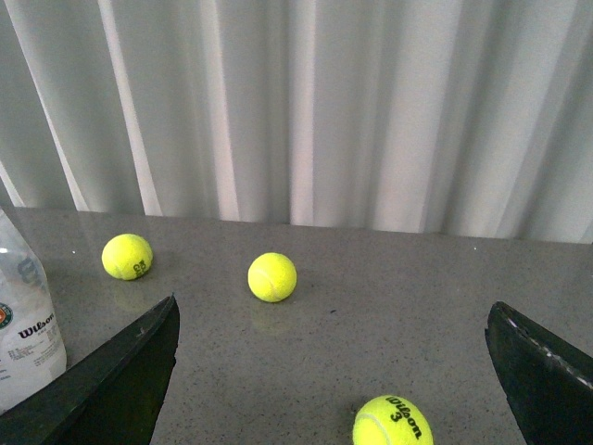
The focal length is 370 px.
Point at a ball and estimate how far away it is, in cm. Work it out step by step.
Position in the image: (391, 422)
Edges: (355, 419), (426, 419)
Span in the image = 426 − 355 = 71 px
Physical span ≈ 6.0 cm
Depth = focal length × physical span / span in the image = 370 × 6.0 / 71 = 31.3 cm
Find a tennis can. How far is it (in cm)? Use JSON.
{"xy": [23, 324], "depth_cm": 33.2}
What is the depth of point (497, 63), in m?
0.566
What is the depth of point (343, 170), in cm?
67.1
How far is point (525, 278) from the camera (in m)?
0.581
